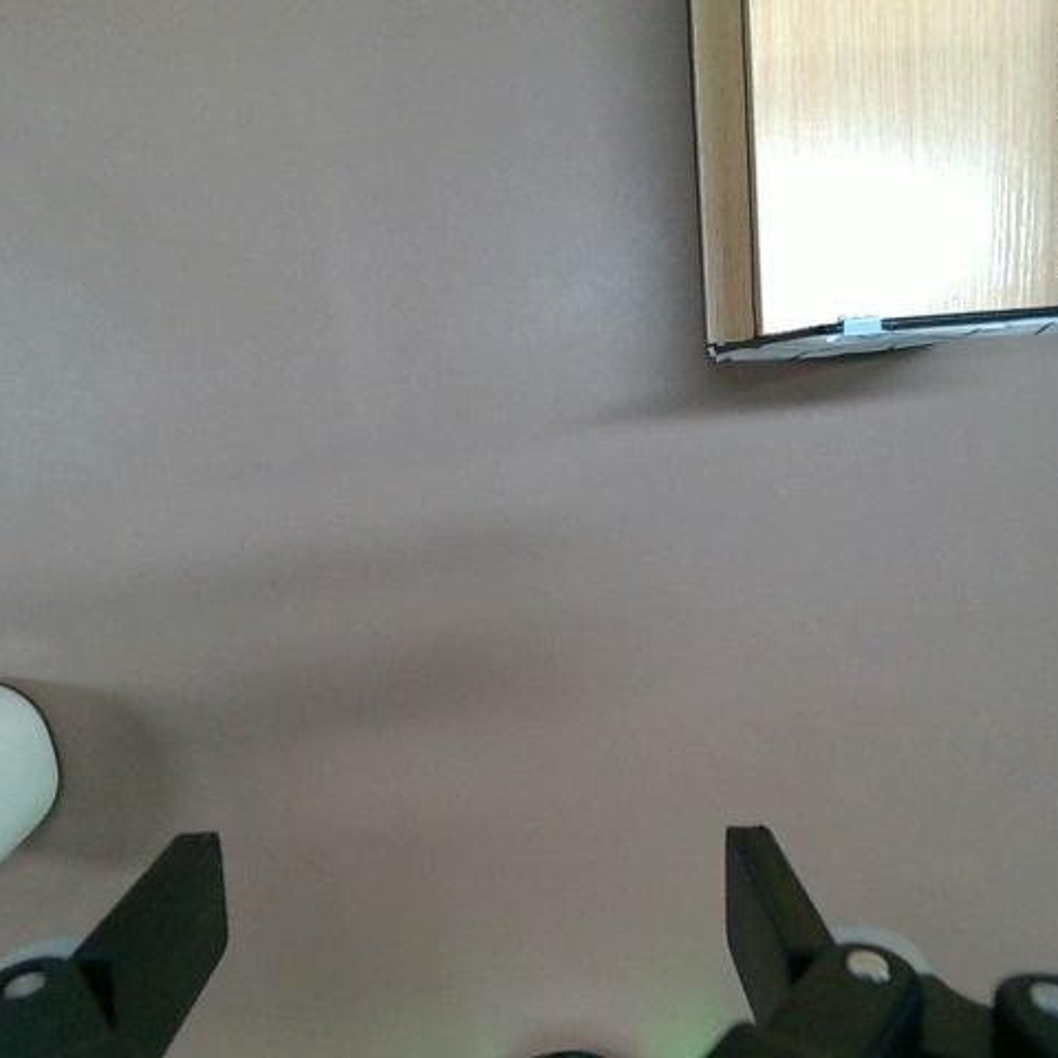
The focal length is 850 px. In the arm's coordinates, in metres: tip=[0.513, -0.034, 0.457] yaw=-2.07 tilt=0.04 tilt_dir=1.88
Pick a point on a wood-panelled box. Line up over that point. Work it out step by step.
Wood-panelled box: at (931, 170)
Spot straight below the gripper: (546, 501)
Error right in the image ~ 0.200 m
Error up in the image ~ 0.185 m
Image right, in the arm's axes = (cos(yaw), sin(yaw)) = (cos(-2.07), sin(-2.07)) = (-0.479, -0.878)
Image up, in the arm's axes = (-sin(yaw), cos(yaw)) = (0.878, -0.479)
Move = error right * image right + error up * image up = 0.200 * (-0.479, -0.878) + 0.185 * (0.878, -0.479) = (0.067, -0.264) m
New position = tip + move = (0.513, -0.034) + (0.067, -0.264) = (0.580, -0.298) m
Distance to move = sqrt(0.067**2 + (-0.264)**2) = 0.272 m
Lined up before moving (within 0.02 m)? 0.272 >= 0.02, so no
